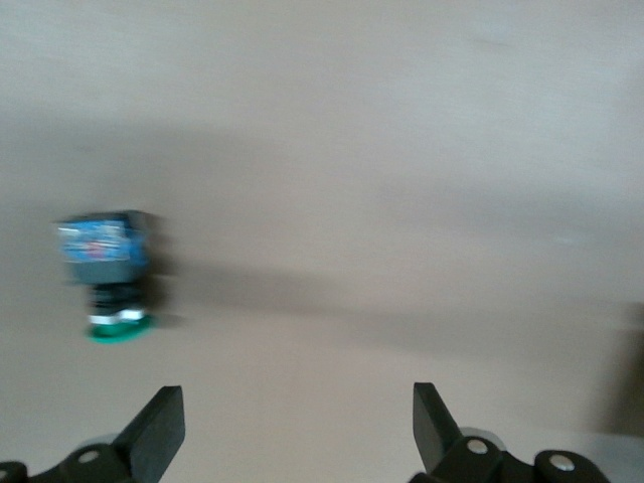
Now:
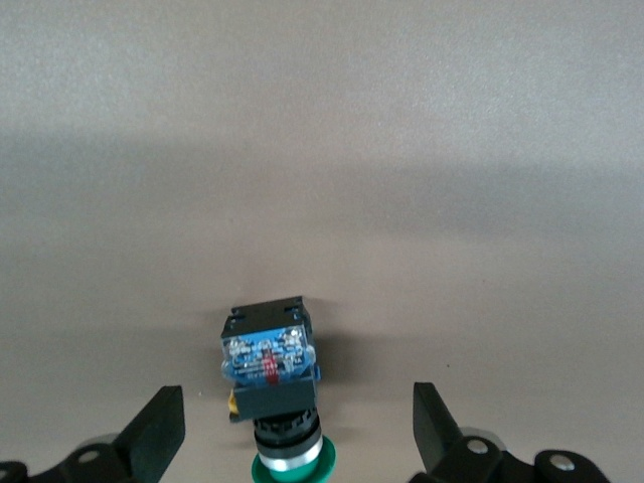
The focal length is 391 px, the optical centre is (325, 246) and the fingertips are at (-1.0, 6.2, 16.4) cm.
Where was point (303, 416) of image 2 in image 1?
[124, 288]
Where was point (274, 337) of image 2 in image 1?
[98, 226]
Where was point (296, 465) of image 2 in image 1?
[115, 321]
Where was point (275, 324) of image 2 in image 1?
[100, 218]
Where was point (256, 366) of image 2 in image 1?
[84, 246]
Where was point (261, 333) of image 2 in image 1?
[88, 222]
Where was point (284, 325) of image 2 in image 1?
[107, 219]
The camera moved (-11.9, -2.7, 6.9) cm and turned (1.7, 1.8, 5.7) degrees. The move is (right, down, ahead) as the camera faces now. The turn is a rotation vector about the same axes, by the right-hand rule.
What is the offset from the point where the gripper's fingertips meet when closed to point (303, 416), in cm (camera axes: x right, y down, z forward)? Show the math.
In image 1: (124, 288)
Lens distortion: small
Corrected for the turn = (124, 288) rotated by (-1.7, -1.8, -5.7) degrees = (113, 321)
Disparity in x = 113 − 303 = -190 px
Pixels from centre = 113 − 325 = -212 px
Depth = (focal length × move right − pixels from centre × move ahead) / disparity = (391 × (-11.9) − (-212) × 6.9) / (-190) = (-4652.9 − (-1462.8)) / (-190) = -3190.1 / (-190) = 16.8 cm
Right of the camera = (x − centre x) × depth / focal length = (303 − 325) × 16.8 / 391 = -0.9 cm
Down from the camera = (y − centre y) × depth / focal length = (416 − 246) × 16.8 / 391 = 7.3 cm
Offset = (right, down, depth) − fingertips = (-0.9, 7.3, 16.8) − (-1.0, 6.2, 16.4) = (0.1, 1.1, 0.4) cm
Between the fingers? maybe
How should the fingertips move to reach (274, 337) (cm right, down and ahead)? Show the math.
In image 1: (98, 226)
Lens distortion: small
Corrected for the turn = (98, 226) rotated by (-1.7, -1.8, -5.7) degrees = (81, 261)
Disparity in x = 81 − 274 = -193 px
Pixels from centre = 81 − 325 = -244 px
Depth = (focal length × move right − pixels from centre × move ahead) / disparity = (391 × (-11.9) − (-244) × 6.9) / (-193) = (-4652.9 − (-1683.6)) / (-193) = -2969.3 / (-193) = 15.4 cm
Right of the camera = (x − centre x) × depth / focal length = (274 − 325) × 15.4 / 391 = -2.0 cm
Down from the camera = (y − centre y) × depth / focal length = (337 − 246) × 15.4 / 391 = 3.6 cm
Offset = (right, down, depth) − fingertips = (-2.0, 3.6, 15.4) − (-1.0, 6.2, 16.4) = (-1.0, -2.6, -1.0) cm
Between the fingers? no
